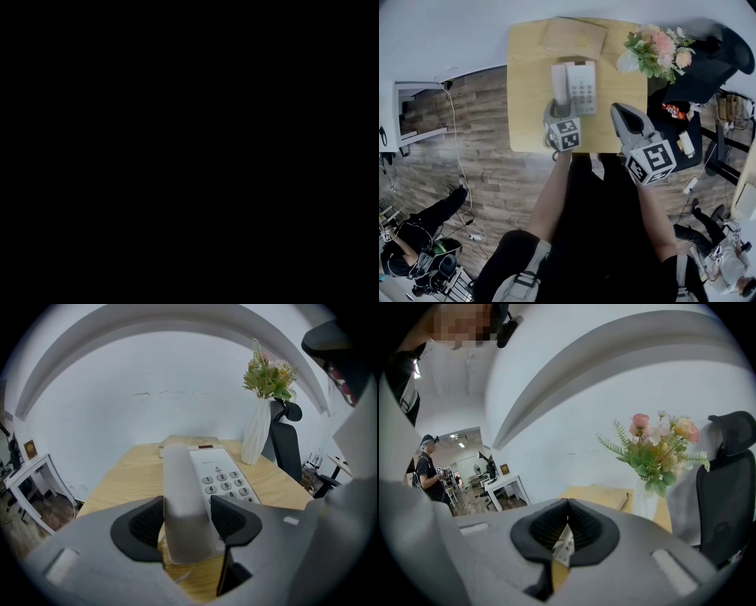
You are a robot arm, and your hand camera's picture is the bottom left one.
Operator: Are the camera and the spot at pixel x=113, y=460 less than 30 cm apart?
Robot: no
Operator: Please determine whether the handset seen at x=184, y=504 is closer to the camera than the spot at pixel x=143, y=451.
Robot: yes
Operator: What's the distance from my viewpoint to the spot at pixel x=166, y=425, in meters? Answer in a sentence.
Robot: The camera is separated from the spot at pixel x=166, y=425 by 0.440 m.
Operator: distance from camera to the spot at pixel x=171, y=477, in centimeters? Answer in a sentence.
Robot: The distance from the camera to the spot at pixel x=171, y=477 is 11.7 cm.
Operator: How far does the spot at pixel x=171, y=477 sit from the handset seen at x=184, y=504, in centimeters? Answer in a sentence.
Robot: The spot at pixel x=171, y=477 lies at a distance from the handset seen at x=184, y=504 of about 3.8 cm.
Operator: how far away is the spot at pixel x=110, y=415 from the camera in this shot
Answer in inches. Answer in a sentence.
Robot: Seen from the camera, the spot at pixel x=110, y=415 lies at a depth of 14.3 in.
